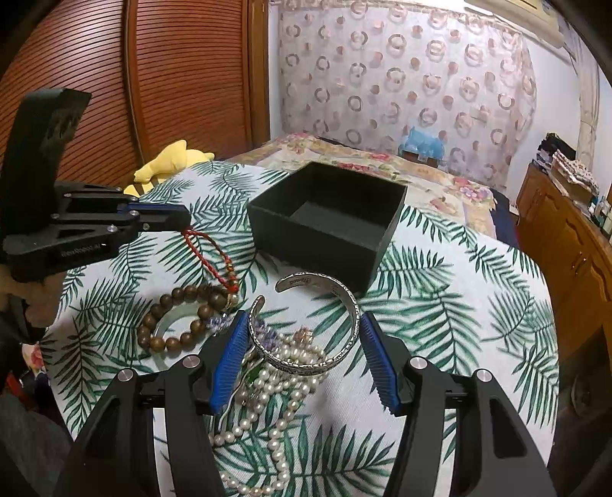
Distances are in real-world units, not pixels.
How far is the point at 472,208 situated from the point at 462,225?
2.817 ft

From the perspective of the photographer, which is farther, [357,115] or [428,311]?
[357,115]

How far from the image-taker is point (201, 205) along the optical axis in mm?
327

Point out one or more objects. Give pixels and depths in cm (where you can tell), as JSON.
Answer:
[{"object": "black open box", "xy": [325, 226]}, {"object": "silver cuff bangle", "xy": [325, 359]}, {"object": "palm-leaf cloth", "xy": [440, 306], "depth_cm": 19.6}, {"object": "brown bead bracelet", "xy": [180, 317]}, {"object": "pearl necklace", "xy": [281, 424]}, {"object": "red cord bracelet", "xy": [209, 254]}]

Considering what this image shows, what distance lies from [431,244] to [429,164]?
1.653 meters

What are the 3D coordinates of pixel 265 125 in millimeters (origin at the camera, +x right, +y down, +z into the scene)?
(-400, -1347, 2100)

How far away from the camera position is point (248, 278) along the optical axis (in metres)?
0.225

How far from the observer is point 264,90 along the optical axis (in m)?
1.847

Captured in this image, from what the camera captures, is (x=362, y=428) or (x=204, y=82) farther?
(x=204, y=82)

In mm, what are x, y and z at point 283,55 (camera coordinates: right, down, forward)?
(-199, -1913, 1609)

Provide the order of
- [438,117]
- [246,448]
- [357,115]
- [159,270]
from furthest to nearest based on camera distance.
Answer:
[357,115], [438,117], [159,270], [246,448]

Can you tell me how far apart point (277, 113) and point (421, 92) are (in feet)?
4.629

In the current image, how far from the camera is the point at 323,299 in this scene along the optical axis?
20.8cm

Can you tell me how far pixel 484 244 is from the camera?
25.8 centimetres

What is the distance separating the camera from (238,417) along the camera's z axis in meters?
0.133

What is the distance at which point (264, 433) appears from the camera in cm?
12.6

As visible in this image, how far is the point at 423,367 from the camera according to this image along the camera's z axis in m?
0.067

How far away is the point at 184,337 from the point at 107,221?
4.22 inches
